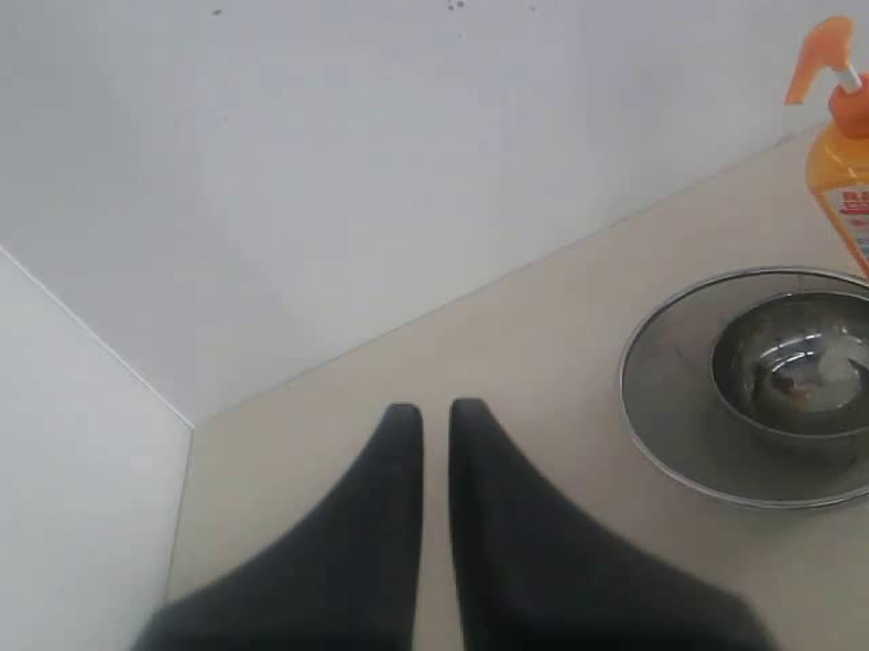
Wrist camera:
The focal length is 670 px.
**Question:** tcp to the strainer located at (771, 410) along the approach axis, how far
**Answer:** Approximately 0.328m.

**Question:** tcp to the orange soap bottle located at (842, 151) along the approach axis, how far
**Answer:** Approximately 0.324m.

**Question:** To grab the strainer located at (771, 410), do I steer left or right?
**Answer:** Right.

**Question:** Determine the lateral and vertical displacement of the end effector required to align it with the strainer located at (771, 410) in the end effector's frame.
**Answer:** Right by 0.245m / down by 0.178m.

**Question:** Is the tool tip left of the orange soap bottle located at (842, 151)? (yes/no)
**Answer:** Yes.

